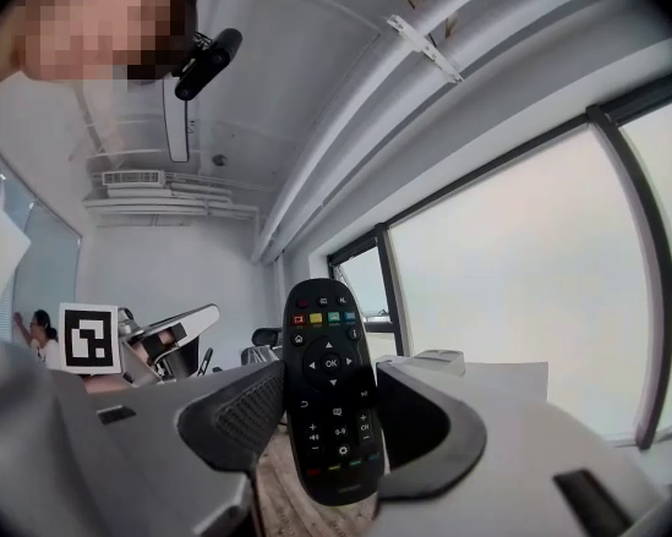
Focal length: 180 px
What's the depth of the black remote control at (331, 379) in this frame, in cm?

9.7 centimetres.

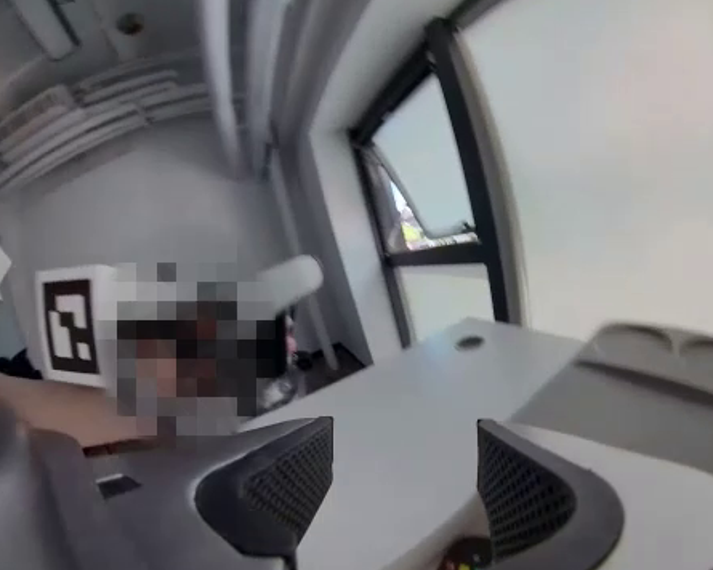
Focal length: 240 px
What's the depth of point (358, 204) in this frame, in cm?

154.3 centimetres.

